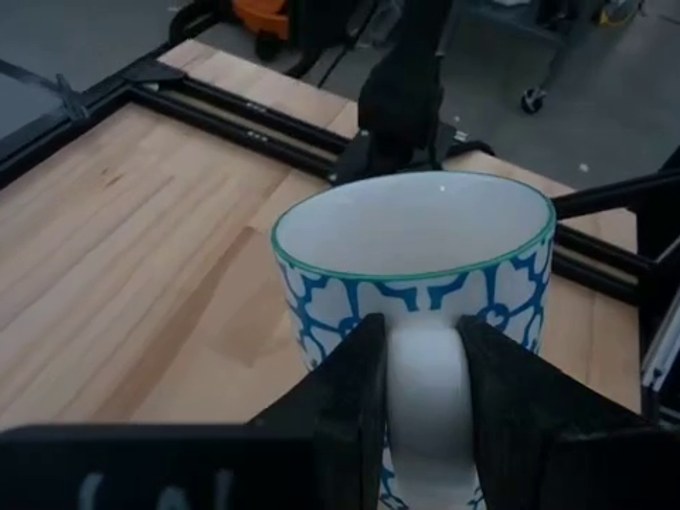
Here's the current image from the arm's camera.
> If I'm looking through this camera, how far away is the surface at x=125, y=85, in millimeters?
657 millimeters.
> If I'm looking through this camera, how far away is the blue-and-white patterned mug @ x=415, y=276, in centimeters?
9.9 centimeters.
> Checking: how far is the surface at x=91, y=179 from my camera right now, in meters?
0.542 meters.
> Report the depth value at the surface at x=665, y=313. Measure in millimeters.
490 millimeters.
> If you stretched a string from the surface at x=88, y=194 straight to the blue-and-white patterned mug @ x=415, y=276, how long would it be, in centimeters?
52.1 centimeters.
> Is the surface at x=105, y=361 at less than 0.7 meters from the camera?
Yes.
